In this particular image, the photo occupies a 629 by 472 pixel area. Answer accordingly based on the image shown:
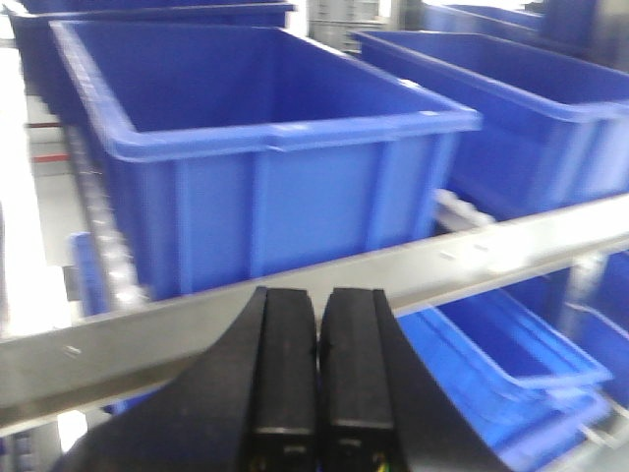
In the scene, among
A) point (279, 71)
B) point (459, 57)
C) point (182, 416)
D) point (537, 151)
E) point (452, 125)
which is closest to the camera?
point (182, 416)

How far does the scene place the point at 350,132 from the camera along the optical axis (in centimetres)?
41.7

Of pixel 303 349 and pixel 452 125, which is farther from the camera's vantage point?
pixel 452 125

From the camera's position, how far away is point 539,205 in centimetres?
64.0

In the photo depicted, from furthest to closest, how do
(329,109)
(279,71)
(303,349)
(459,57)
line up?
(459,57)
(279,71)
(329,109)
(303,349)

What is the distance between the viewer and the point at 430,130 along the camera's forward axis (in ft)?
1.515

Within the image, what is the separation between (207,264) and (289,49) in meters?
0.450

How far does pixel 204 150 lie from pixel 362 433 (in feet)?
1.008

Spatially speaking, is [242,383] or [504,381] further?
[504,381]

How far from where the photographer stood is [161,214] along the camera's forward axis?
15.12 inches

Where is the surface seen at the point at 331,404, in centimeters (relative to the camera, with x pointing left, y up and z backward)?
(-0.4, -3.2, -8.1)

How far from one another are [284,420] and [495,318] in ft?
3.527

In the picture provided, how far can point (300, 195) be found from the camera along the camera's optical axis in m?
0.441

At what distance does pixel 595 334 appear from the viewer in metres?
1.115

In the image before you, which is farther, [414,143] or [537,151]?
[537,151]

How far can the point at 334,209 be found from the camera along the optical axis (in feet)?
1.542

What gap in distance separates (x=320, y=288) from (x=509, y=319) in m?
0.694

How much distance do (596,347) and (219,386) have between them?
4.156 ft

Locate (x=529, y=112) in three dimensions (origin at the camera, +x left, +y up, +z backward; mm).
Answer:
(-271, 127, -600)

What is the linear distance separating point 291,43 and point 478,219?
0.384 meters

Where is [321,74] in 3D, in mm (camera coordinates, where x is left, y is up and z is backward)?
(-20, 199, -681)

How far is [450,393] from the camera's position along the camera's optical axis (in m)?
0.805

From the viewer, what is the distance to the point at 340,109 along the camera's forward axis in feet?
2.177
